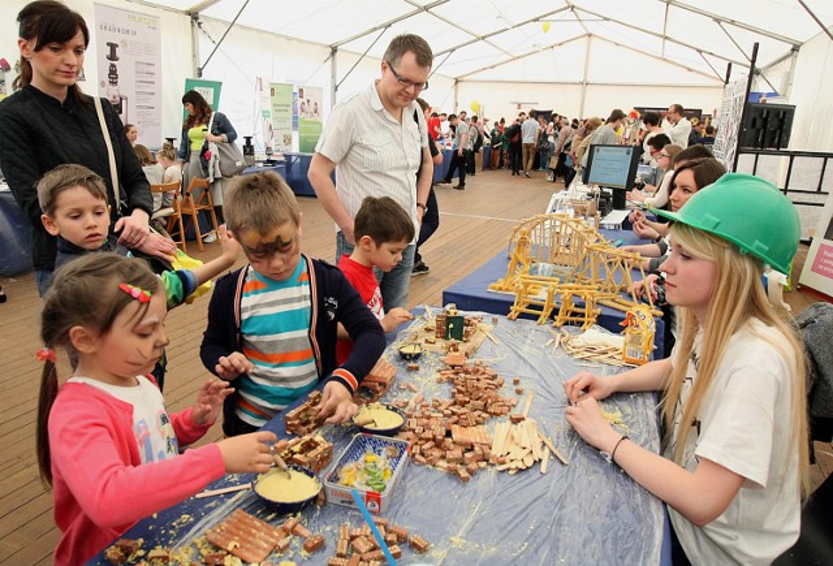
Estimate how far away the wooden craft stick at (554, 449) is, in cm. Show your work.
Endpoints: (538, 433), (565, 465)
True size: about 12.7 cm
Size in pixels = sqrt((565 - 538)^2 + (465 - 433)^2) = 42 px
Focal length: about 530 px
Distance from the camera = focal length * true size / size in pixels = 530 * 12.7 / 42 = 160.3 cm
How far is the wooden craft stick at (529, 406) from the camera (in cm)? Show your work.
Endpoints: (532, 391), (524, 418)
True size: about 10.1 cm
Size in pixels = sqrt((532 - 524)^2 + (418 - 391)^2) = 28 px
Distance from the camera = focal length * true size / size in pixels = 530 * 10.1 / 28 = 191.2 cm
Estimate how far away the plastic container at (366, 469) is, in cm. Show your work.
Endpoints: (395, 438), (375, 515)
True size: about 21.4 cm
Size in pixels = sqrt((395 - 375)^2 + (515 - 438)^2) = 80 px
Distance from the camera = focal length * true size / size in pixels = 530 * 21.4 / 80 = 141.8 cm
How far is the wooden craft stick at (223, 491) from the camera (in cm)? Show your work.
Endpoints: (194, 495), (251, 486)
True size: about 14.5 cm
Size in pixels = sqrt((251 - 194)^2 + (495 - 486)^2) = 58 px
Distance from the camera = focal length * true size / size in pixels = 530 * 14.5 / 58 = 132.5 cm
